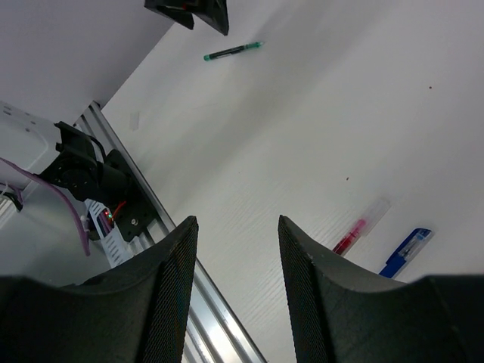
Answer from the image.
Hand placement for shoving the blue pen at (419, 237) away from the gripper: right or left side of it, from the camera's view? left
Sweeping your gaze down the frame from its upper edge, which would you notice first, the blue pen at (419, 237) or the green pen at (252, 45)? the green pen
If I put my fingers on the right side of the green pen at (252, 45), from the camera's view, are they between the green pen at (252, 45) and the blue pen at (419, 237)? yes
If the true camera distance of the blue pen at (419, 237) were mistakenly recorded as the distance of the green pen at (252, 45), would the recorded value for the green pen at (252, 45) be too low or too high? too low
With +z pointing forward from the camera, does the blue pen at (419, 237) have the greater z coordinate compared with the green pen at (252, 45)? no
